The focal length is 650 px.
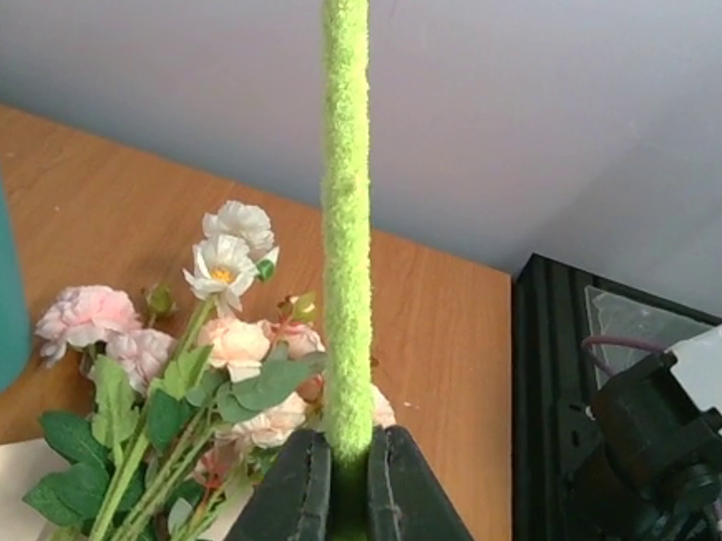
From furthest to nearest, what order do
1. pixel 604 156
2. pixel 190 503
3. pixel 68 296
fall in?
1. pixel 604 156
2. pixel 68 296
3. pixel 190 503

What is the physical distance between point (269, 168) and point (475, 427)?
380 millimetres

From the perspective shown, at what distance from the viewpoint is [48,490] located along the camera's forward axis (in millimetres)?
365

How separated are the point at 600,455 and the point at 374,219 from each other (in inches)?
15.00

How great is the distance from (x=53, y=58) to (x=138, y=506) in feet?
1.806

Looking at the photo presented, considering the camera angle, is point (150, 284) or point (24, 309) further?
point (150, 284)

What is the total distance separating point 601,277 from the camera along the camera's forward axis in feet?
2.517

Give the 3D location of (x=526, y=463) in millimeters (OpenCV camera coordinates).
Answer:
(137, 159, 552)

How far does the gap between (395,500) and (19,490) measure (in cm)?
42.5

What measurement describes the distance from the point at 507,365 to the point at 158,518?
1.136ft

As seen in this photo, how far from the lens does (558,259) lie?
2.510 feet

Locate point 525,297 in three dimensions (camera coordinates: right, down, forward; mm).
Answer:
(181, 29, 725)

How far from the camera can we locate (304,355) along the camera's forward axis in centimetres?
47.8

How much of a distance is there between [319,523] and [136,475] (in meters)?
0.388

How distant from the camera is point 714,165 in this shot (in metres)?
0.661

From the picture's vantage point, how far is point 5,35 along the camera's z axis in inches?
28.21

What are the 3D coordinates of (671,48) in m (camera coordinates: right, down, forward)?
(0.289, -0.207, 0.599)

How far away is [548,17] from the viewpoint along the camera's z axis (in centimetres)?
60.1

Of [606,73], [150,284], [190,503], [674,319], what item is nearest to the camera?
[190,503]

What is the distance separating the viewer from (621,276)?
765mm

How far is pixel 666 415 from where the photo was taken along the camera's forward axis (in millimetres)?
430

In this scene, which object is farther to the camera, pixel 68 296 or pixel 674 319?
pixel 674 319

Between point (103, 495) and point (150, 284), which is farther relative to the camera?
point (150, 284)
